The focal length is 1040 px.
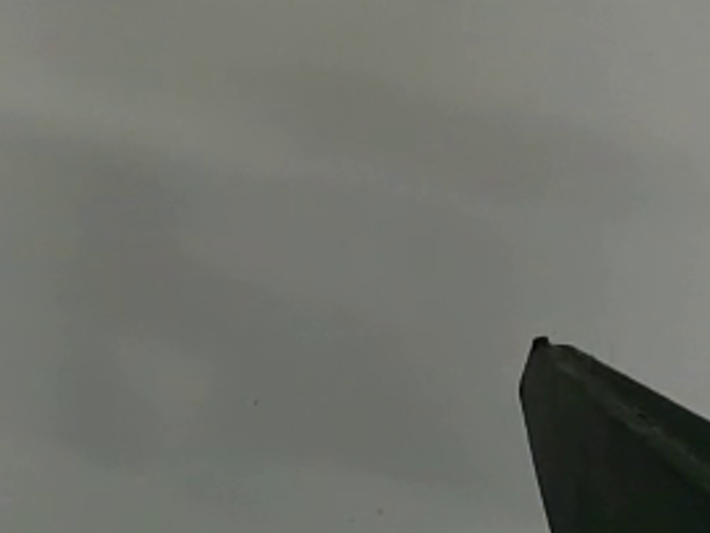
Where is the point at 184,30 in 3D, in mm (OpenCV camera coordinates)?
(-44, -60, 260)

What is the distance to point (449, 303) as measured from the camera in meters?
0.246

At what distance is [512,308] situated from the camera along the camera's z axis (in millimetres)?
241

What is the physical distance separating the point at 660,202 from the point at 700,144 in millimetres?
14

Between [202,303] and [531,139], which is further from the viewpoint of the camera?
[202,303]

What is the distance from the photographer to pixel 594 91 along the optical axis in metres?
0.230

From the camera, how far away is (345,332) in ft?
0.838

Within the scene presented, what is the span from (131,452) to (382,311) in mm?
83

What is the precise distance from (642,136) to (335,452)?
0.342 ft

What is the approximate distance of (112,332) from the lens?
277 mm

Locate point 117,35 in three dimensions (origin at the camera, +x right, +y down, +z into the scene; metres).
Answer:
(-0.062, -0.061, 0.266)

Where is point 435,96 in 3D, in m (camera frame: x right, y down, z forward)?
(0.018, -0.039, 0.241)

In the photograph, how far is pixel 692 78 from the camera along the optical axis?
8.79 inches

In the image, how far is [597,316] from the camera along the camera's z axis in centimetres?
23.5

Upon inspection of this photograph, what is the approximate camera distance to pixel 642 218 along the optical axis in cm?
23.0

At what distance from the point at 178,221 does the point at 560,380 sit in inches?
5.91

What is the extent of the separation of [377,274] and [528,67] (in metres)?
0.059

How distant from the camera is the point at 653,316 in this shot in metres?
0.232

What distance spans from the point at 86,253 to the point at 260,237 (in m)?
0.053
